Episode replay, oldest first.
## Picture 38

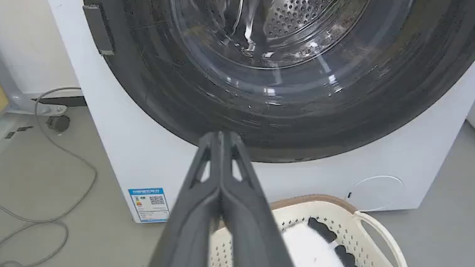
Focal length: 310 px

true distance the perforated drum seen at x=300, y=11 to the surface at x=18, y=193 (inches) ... 32.4
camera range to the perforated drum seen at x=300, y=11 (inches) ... 16.9
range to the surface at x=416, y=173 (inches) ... 23.0
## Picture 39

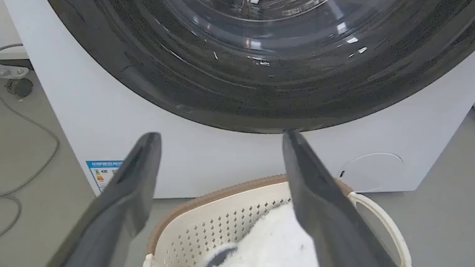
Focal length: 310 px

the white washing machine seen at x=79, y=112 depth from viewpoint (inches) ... 16.6
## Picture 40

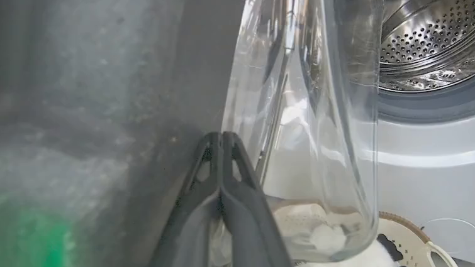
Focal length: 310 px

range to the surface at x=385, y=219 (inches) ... 22.4
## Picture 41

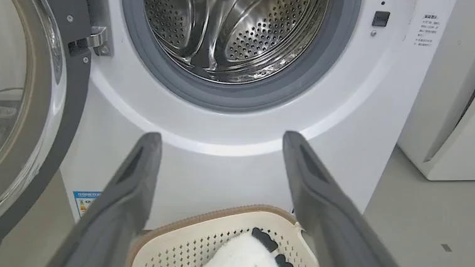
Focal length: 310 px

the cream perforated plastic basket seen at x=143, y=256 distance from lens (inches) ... 19.1
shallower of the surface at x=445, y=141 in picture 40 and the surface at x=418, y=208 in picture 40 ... surface at x=445, y=141 in picture 40
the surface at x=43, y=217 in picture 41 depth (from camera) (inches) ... 26.9
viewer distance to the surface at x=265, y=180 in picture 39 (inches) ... 17.9
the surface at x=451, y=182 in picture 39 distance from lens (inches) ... 25.5
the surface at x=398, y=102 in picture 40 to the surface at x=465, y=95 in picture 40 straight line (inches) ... 3.8
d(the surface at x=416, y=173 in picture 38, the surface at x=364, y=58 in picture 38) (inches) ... 10.9
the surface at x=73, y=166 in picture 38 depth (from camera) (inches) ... 33.7
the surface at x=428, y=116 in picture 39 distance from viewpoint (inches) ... 18.1
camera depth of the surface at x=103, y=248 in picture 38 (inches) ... 25.8
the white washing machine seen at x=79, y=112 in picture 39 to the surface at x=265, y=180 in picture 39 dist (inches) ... 11.0
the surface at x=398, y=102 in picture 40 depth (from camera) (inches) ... 20.5
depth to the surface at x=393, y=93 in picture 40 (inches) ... 20.8
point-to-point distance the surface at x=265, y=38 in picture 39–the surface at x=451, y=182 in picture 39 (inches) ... 21.1
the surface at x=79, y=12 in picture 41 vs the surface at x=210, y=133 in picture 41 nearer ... surface at x=79, y=12 in picture 41
